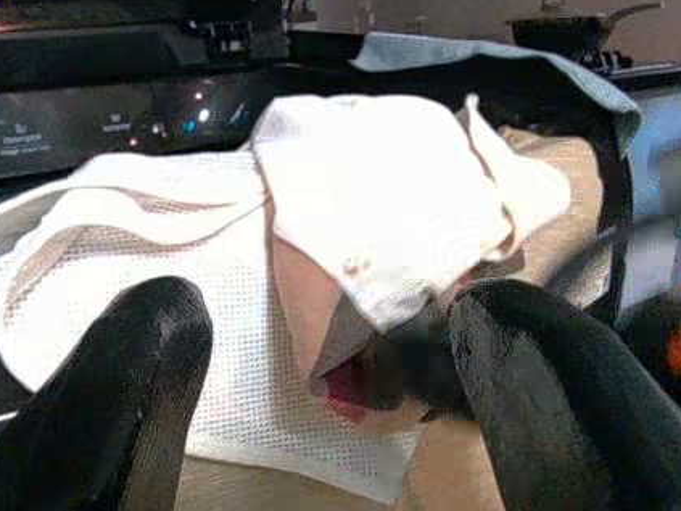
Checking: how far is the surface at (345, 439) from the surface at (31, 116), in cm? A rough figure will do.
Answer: 45
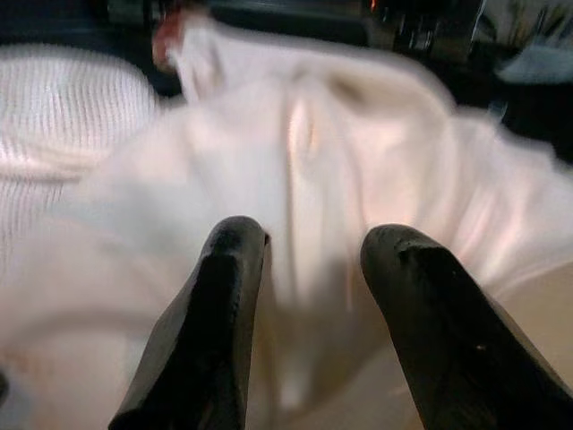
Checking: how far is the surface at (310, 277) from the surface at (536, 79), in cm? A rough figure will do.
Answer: 28
